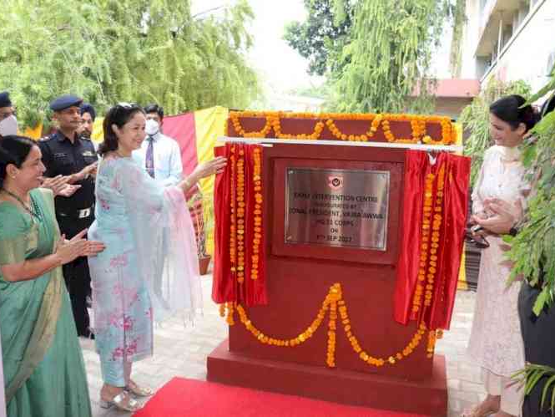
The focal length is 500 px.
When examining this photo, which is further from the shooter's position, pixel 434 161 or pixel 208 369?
pixel 208 369

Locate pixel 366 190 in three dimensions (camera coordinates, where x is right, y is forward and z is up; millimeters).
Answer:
(504, 2781, 99)

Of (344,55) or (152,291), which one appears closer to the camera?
(152,291)

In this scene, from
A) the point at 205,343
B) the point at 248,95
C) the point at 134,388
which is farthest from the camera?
the point at 248,95

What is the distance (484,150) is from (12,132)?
15.5ft

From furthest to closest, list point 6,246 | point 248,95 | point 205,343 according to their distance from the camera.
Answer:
1. point 248,95
2. point 205,343
3. point 6,246

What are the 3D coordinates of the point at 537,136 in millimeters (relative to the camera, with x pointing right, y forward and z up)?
(623, 1170, 172)

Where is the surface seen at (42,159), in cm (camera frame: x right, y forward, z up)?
(-171, 366, 36)

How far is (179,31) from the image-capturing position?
9.07m

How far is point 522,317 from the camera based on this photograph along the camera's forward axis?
187 cm

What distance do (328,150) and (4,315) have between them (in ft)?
5.82

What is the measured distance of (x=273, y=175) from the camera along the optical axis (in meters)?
2.94

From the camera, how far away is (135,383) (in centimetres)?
305

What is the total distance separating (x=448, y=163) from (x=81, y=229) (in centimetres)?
273

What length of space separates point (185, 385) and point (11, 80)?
19.8 feet

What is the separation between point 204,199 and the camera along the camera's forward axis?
5788 millimetres

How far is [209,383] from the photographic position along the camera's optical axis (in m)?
3.12

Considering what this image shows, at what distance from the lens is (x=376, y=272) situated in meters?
2.84

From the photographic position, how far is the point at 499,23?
1336 centimetres

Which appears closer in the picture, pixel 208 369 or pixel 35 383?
pixel 35 383

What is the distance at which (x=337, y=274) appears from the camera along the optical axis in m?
2.91

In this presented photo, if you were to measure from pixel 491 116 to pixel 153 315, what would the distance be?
2.14 meters

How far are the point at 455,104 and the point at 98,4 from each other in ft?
39.7
